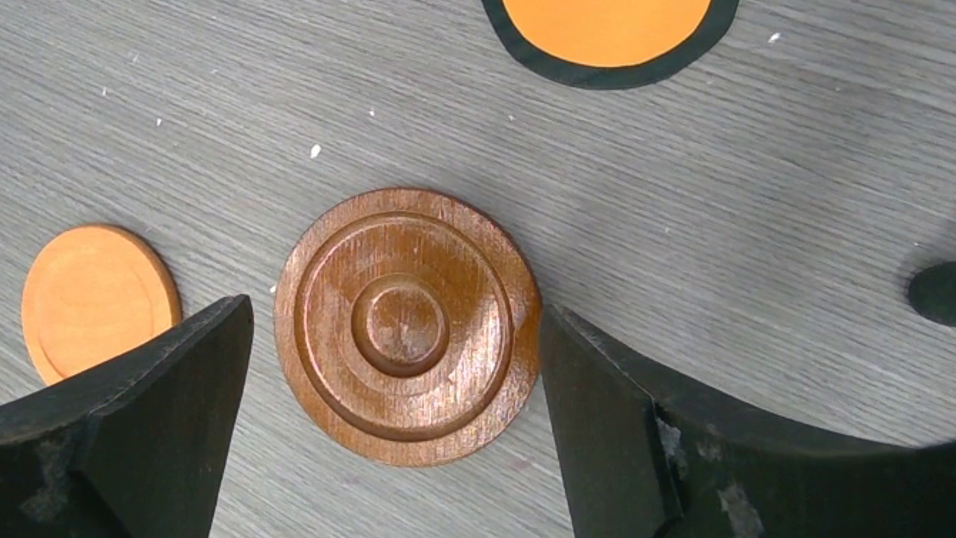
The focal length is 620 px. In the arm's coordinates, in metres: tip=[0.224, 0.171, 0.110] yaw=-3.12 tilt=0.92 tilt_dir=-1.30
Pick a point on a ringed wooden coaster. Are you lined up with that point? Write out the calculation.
Ringed wooden coaster: at (408, 300)
Going straight down, the gripper lands at: (465, 291)
Gap right in the picture ≈ -0.023 m
Gap up in the picture ≈ -0.004 m
Picture right, in the arm's axes = (cos(yaw), sin(yaw)) = (cos(-3.12), sin(-3.12)) = (-1.000, -0.022)
Picture up, in the arm's axes = (-sin(yaw), cos(yaw)) = (0.022, -1.000)
Move = gap right * picture right + gap up * picture up = -0.023 * (-1.000, -0.022) + (-0.004) * (0.022, -1.000) = (0.023, 0.005) m
Goal = tip + move = (0.224, 0.171) + (0.023, 0.005) = (0.247, 0.176) m
Distance to move = sqrt(0.023^2 + 0.005^2) = 0.024 m
Lined up (within 0.02 m)? 0.024 >= 0.02, so no
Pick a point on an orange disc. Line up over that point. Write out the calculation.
Orange disc: at (102, 300)
Going straight down, the gripper lands at: (465, 291)
Gap right in the picture ≈ -0.173 m
Gap up in the picture ≈ -0.009 m
Picture right, in the arm's axes = (cos(yaw), sin(yaw)) = (cos(-3.12), sin(-3.12)) = (-1.000, -0.022)
Picture up, in the arm's axes = (-sin(yaw), cos(yaw)) = (0.022, -1.000)
Move = gap right * picture right + gap up * picture up = -0.173 * (-1.000, -0.022) + (-0.009) * (0.022, -1.000) = (0.173, 0.013) m
Goal = tip + move = (0.224, 0.171) + (0.173, 0.013) = (0.397, 0.184) m
Distance to move = sqrt(0.173^2 + 0.013^2) = 0.173 m
Lined up to begin with (within 0.02 m)? 0.173 >= 0.02, so no
